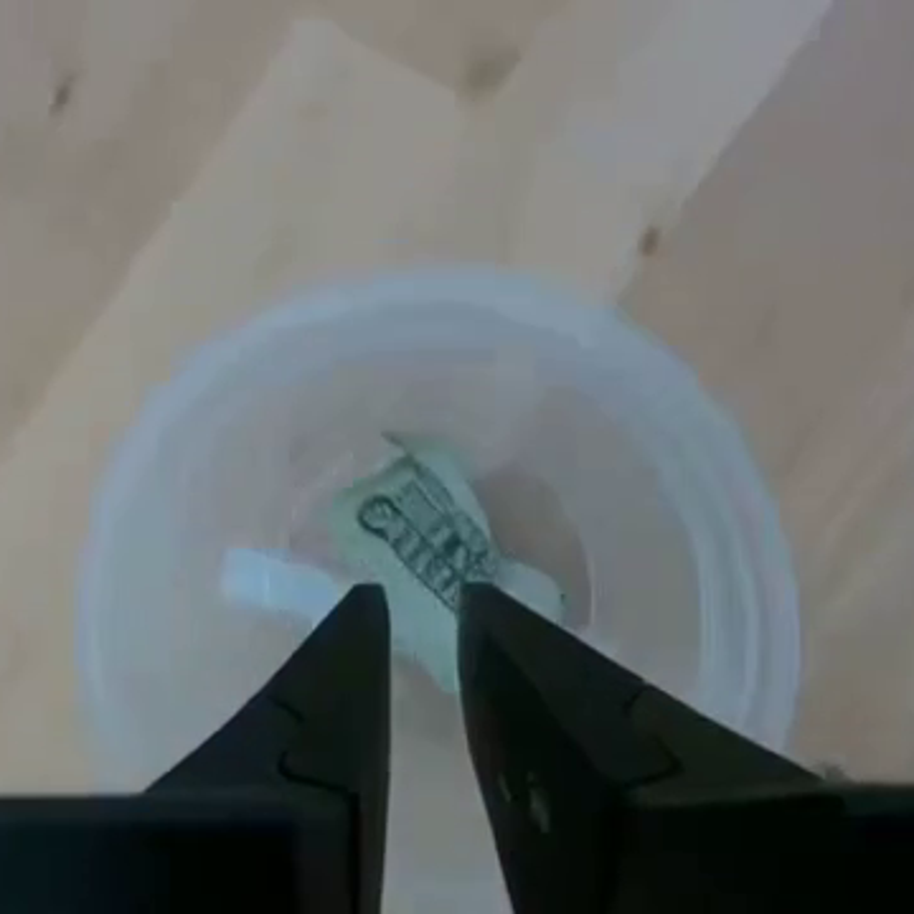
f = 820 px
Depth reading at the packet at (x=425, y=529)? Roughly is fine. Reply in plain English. That's 16 centimeters.
